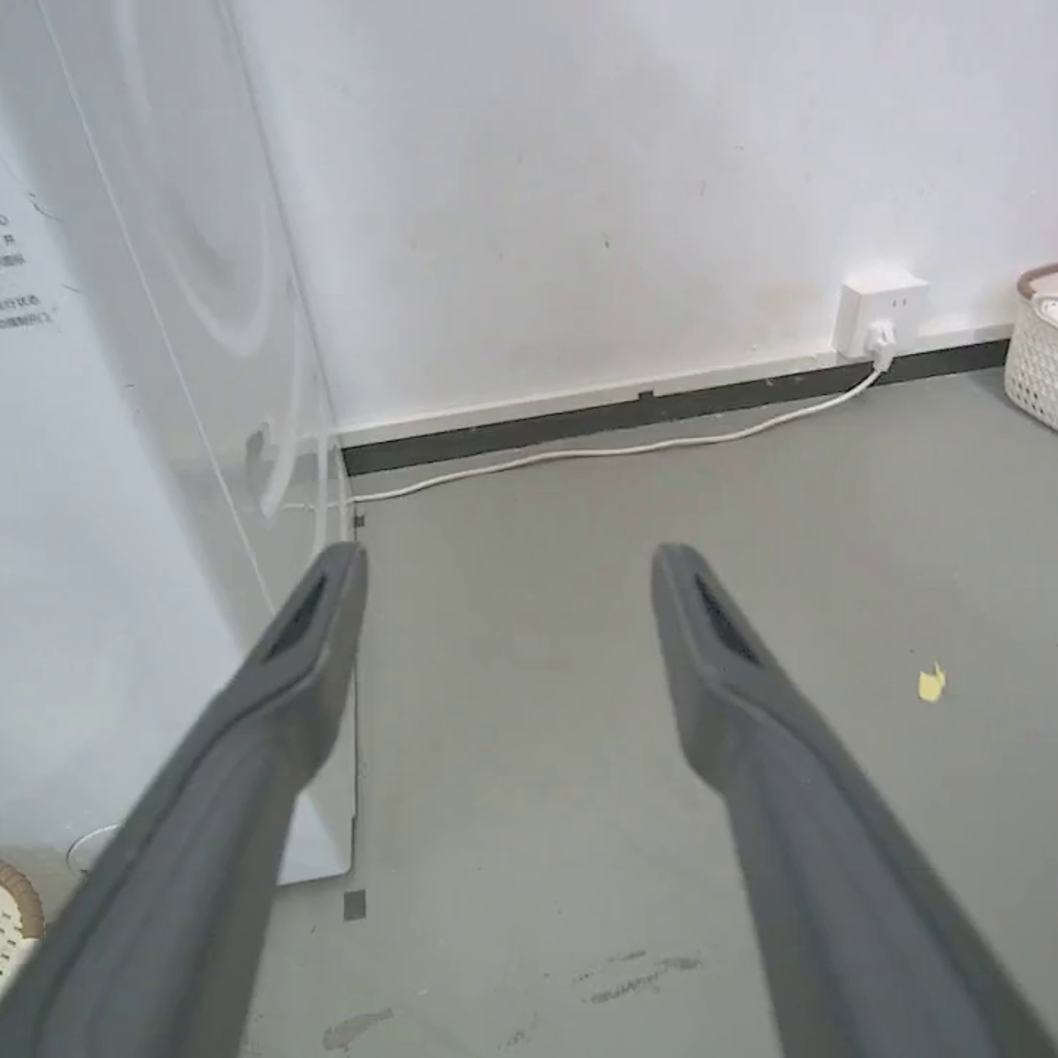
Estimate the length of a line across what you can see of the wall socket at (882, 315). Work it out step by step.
True span ≈ 10.9 cm
Edge pixels: (838, 315), (926, 315)
Span in pixels = 926 − 838 = 88 px
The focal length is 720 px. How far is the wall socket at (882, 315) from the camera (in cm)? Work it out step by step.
Distance from the camera = focal length × true span / span in pixels = 720 × 10.9 / 88 = 89.2 cm
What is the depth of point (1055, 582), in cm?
68.1
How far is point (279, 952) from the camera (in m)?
0.503
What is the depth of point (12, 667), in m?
0.338
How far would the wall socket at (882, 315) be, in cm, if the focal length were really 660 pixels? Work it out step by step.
Distance from the camera = focal length × true span / span in pixels = 660 × 10.9 / 88 = 81.8 cm
